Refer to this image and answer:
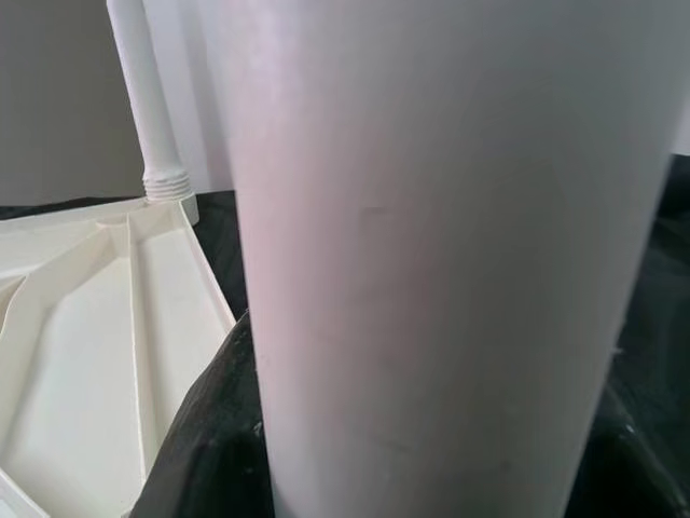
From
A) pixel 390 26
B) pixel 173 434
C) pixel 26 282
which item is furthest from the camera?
pixel 26 282

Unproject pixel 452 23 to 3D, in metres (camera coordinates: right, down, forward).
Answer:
(0.010, -0.021, 0.039)

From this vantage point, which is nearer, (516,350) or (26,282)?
(516,350)

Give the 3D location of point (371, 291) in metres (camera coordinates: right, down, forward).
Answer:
(0.003, 0.004, 0.049)

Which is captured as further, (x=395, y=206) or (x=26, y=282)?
(x=26, y=282)

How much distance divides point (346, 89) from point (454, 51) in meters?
0.011

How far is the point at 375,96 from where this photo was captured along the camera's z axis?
4.2cm

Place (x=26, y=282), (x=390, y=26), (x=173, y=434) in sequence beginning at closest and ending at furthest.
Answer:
(x=390, y=26) < (x=173, y=434) < (x=26, y=282)

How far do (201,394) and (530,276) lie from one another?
1.89 inches

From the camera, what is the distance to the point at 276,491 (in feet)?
0.202

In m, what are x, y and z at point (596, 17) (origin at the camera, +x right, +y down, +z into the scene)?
(0.023, -0.021, 0.038)

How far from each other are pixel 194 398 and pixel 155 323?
23.8 centimetres

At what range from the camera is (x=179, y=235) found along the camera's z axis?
42.7 centimetres

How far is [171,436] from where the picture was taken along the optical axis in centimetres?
5.9

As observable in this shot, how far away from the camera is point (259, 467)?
0.198 ft

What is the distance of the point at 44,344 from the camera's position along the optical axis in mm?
276

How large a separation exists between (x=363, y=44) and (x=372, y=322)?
0.029m

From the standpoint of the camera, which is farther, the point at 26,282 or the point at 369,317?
the point at 26,282

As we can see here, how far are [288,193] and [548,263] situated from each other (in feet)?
0.098

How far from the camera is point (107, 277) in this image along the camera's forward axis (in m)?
0.354

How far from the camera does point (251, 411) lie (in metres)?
0.061

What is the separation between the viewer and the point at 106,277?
35.4cm
